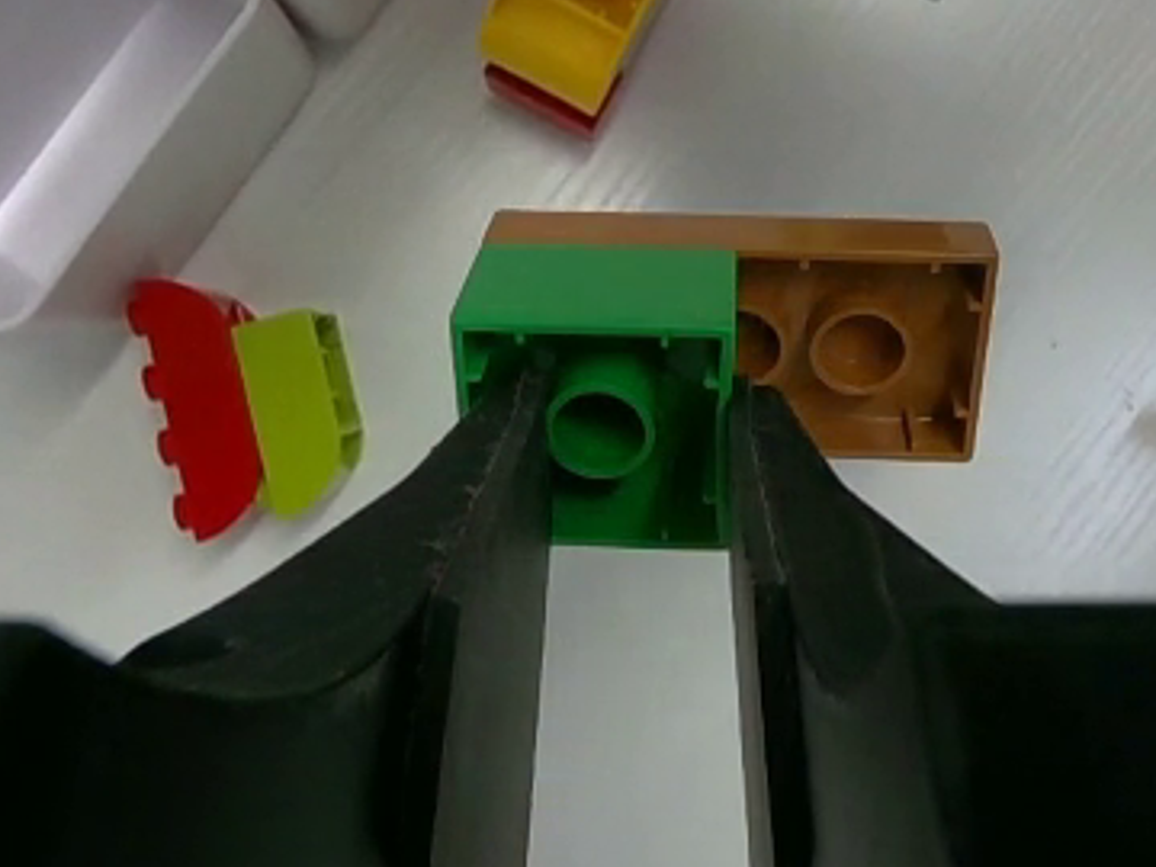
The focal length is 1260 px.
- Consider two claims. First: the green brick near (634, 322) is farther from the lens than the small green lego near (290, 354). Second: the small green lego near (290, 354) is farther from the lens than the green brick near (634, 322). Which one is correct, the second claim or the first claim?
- the second claim
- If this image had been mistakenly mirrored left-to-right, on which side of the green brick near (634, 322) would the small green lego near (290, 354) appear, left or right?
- right
